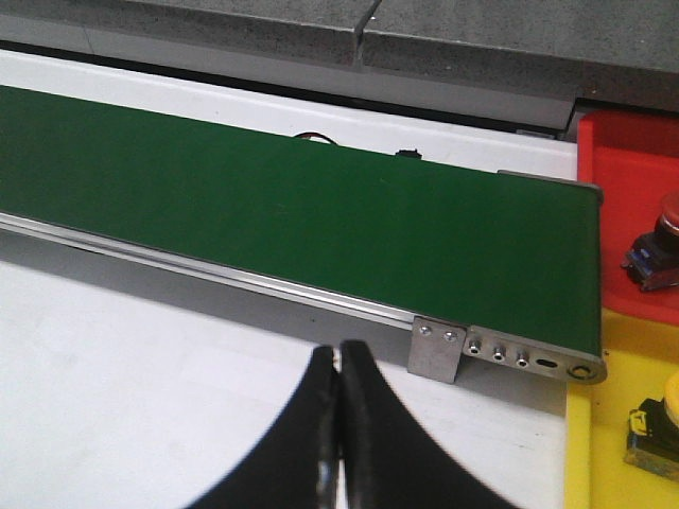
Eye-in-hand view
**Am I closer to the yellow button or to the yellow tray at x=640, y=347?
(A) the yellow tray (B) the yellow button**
B

